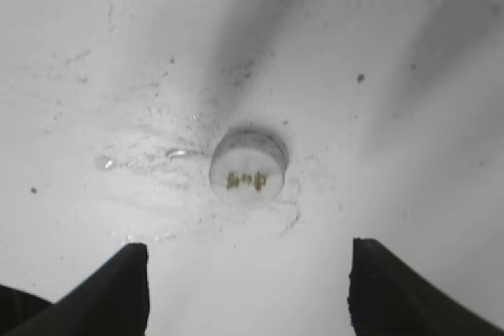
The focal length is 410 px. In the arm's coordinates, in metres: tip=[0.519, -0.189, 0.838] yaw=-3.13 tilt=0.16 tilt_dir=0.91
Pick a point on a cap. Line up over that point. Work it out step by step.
Cap: at (248, 166)
Spot straight below the gripper: (260, 190)
Offset right in the image ~ -0.005 m
Offset up in the image ~ 0.010 m
Image right, in the arm's axes = (cos(yaw), sin(yaw)) = (cos(-3.13), sin(-3.13)) = (-1.000, -0.012)
Image up, in the arm's axes = (-sin(yaw), cos(yaw)) = (0.012, -1.000)
Move = offset right * image right + offset up * image up = -0.005 * (-1.000, -0.012) + 0.010 * (0.012, -1.000) = (0.005, -0.010) m
New position = tip + move = (0.519, -0.189) + (0.005, -0.010) = (0.524, -0.199) m
Length of the move = sqrt(0.005**2 + (-0.010)**2) = 0.011 m
Already lined up (within 0.02 m)? 0.011 < 0.02, so yes
